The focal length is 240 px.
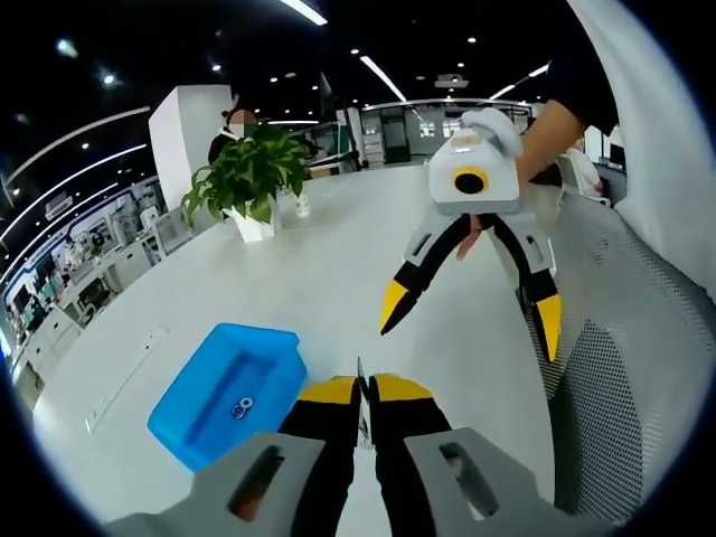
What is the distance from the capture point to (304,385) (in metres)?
0.223

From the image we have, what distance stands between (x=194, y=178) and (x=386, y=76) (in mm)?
5063

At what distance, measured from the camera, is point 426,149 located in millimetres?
5125

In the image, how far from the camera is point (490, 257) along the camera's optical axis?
368mm

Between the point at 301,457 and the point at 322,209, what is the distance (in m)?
0.825

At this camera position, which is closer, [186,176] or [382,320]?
[382,320]

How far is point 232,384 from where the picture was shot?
225 millimetres

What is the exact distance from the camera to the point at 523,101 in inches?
156.00

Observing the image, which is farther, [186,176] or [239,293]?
[186,176]

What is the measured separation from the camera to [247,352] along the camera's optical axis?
25.9 centimetres

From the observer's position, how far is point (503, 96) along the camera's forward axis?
4.025m

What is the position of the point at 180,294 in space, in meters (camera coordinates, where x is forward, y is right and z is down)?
(0.448, -0.440, 0.060)

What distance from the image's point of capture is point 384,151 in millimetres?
5373

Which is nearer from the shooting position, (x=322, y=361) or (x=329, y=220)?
(x=322, y=361)

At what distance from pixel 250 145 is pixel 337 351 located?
57.4 cm

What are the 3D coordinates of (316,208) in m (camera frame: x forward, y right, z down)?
(0.860, -0.174, -0.232)

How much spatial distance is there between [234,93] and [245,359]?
4.251 m
